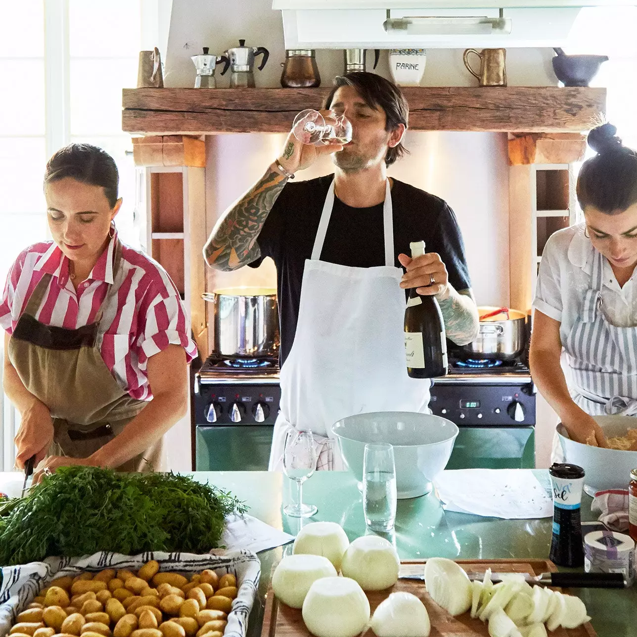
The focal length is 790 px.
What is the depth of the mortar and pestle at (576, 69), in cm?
357.2
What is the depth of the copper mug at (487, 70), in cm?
358.8
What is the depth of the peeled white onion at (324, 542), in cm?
136.8
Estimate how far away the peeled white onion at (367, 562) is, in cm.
130.6
